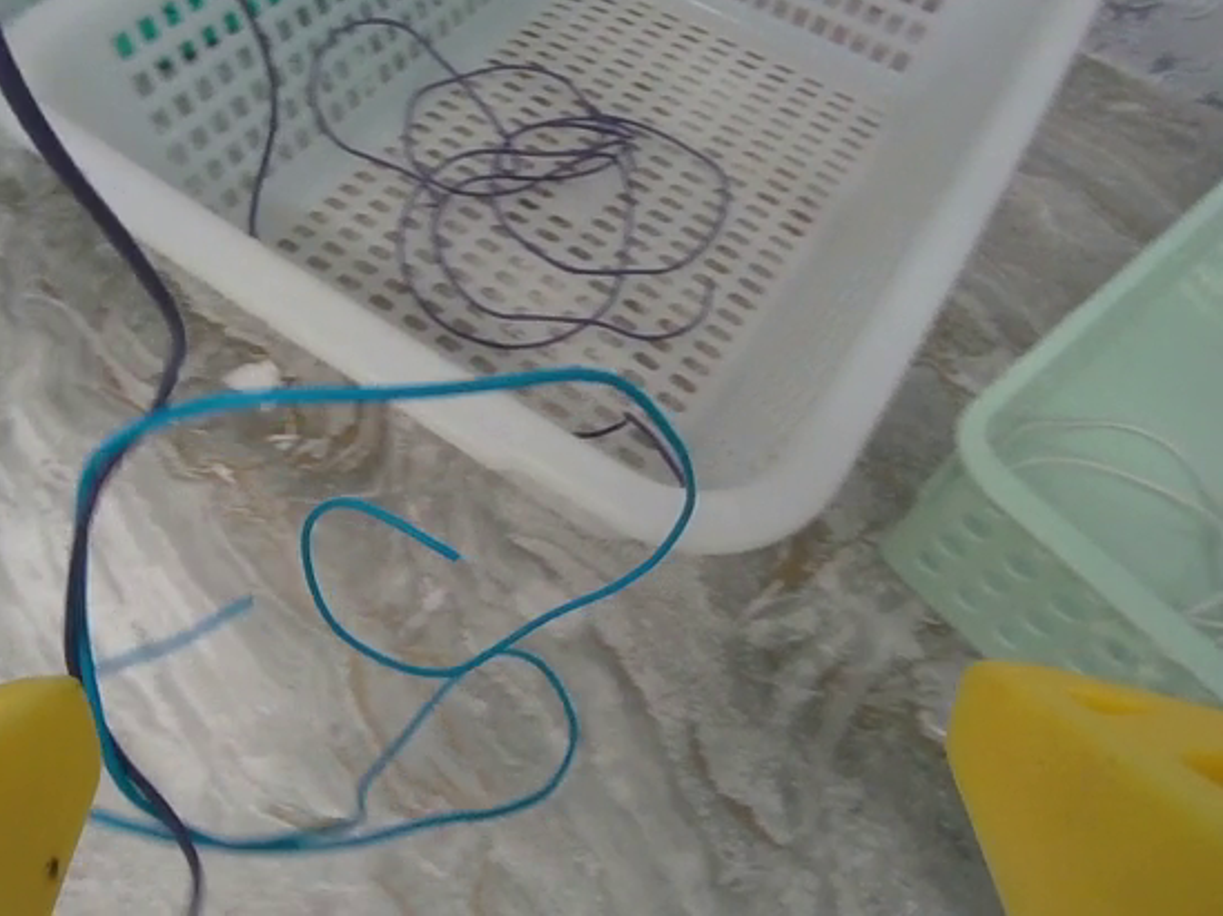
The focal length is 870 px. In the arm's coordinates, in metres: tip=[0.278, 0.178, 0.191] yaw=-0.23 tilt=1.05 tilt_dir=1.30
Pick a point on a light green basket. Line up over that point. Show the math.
Light green basket: at (1061, 564)
Spot straight below the gripper: (481, 879)
Offset right in the picture ≈ 0.138 m
Offset up in the picture ≈ 0.057 m
Picture right, in the arm's axes = (cos(yaw), sin(yaw)) = (cos(-0.23), sin(-0.23)) = (0.974, -0.228)
Picture up, in the arm's axes = (-sin(yaw), cos(yaw)) = (0.228, 0.974)
Move = offset right · picture right + offset up · picture up = 0.138 · (0.974, -0.228) + 0.057 · (0.228, 0.974) = (0.147, 0.024) m
Target = tip + move = (0.278, 0.178) + (0.147, 0.024) = (0.425, 0.202) m
Distance to move = √(0.147² + 0.024²) = 0.149 m
Lined up before the move (within 0.02 m)? 0.149 ≥ 0.02, so no
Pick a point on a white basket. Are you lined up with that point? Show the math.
White basket: at (854, 23)
Spot straight below the gripper: (481, 879)
Offset right in the picture ≈ 0.171 m
Offset up in the picture ≈ 0.345 m
Picture right, in the arm's axes = (cos(yaw), sin(yaw)) = (cos(-0.23), sin(-0.23)) = (0.974, -0.228)
Picture up, in the arm's axes = (-sin(yaw), cos(yaw)) = (0.228, 0.974)
Move = offset right · picture right + offset up · picture up = 0.171 · (0.974, -0.228) + 0.345 · (0.228, 0.974) = (0.245, 0.297) m
Target = tip + move = (0.278, 0.178) + (0.245, 0.297) = (0.523, 0.475) m
Distance to move = √(0.245² + 0.297²) = 0.385 m
Lined up (within 0.02 m)? 0.385 ≥ 0.02, so no
